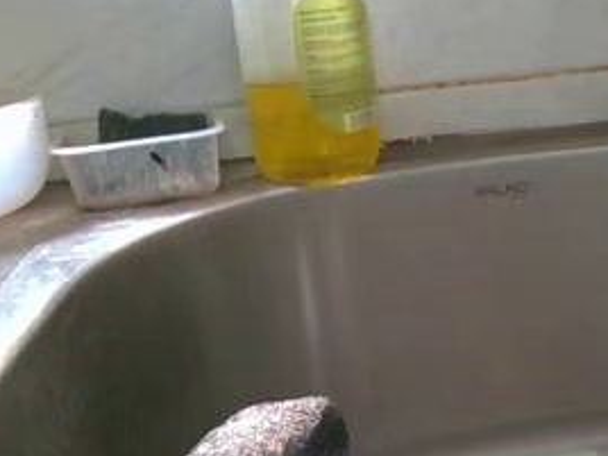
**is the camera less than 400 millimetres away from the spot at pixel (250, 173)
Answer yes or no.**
no

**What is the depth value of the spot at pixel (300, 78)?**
About 496 millimetres from the camera.

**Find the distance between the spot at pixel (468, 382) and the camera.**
That's 538 millimetres.

